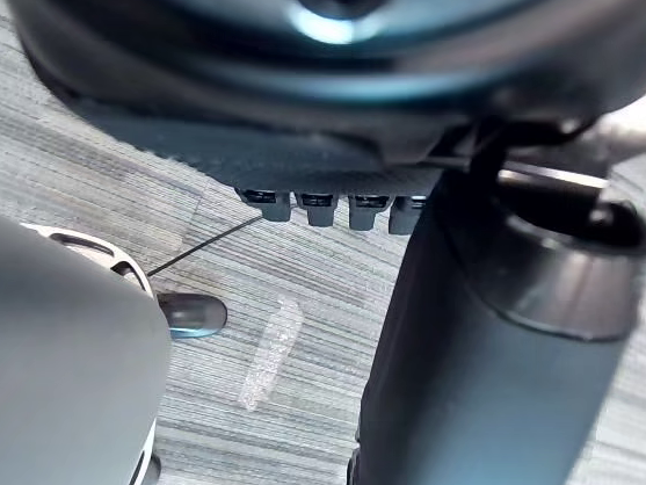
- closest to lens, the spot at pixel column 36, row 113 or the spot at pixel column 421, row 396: The spot at pixel column 421, row 396
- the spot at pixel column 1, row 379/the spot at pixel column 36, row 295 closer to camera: The spot at pixel column 1, row 379
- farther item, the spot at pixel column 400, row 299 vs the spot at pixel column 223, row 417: The spot at pixel column 223, row 417
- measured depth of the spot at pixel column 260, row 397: 22.6 inches
